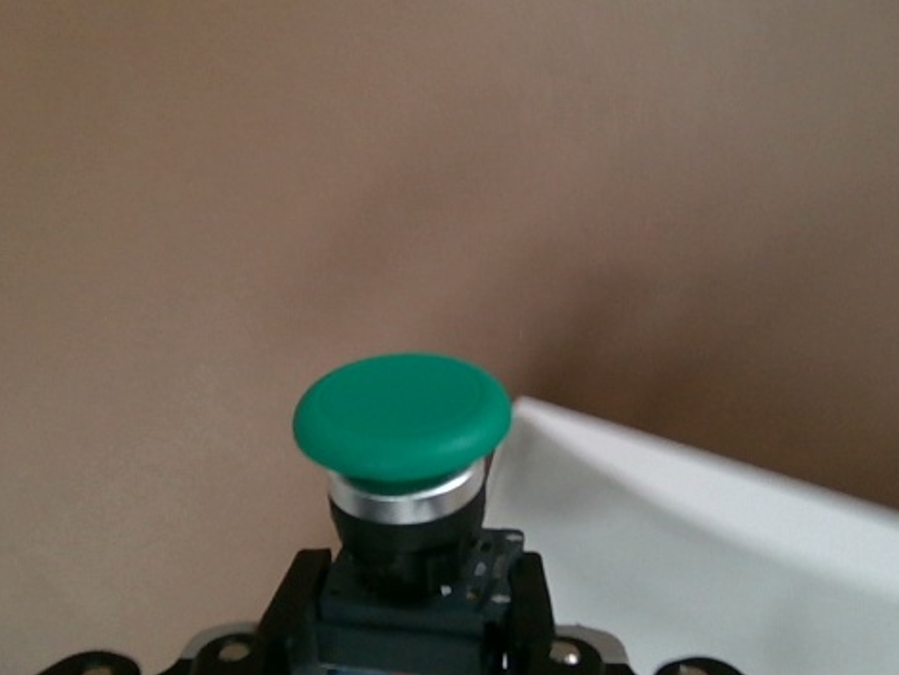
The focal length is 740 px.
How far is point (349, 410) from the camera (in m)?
0.128
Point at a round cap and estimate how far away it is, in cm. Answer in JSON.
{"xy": [397, 422], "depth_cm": 12.5}
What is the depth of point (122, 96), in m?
0.366
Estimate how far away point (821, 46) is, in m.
0.292
